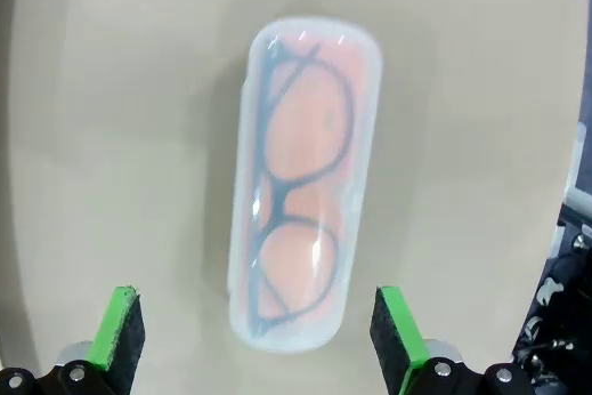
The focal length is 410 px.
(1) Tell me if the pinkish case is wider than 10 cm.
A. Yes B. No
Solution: B
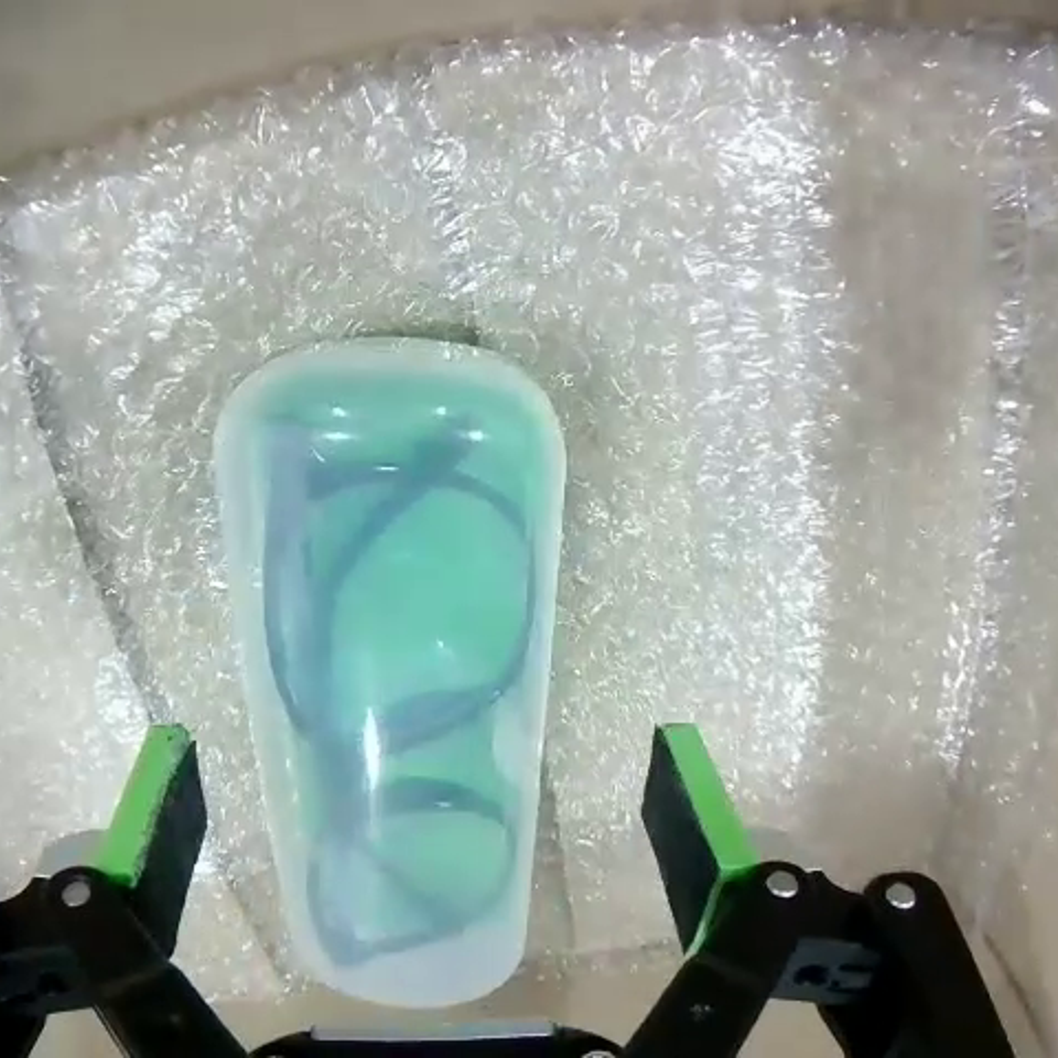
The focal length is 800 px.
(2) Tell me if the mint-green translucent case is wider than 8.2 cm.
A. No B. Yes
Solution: A
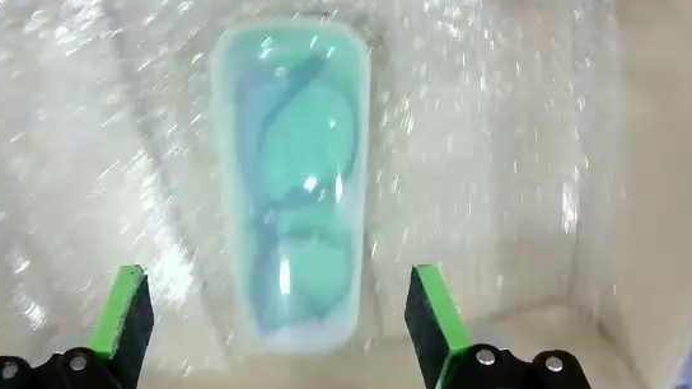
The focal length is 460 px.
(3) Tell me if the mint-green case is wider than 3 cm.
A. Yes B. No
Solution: A
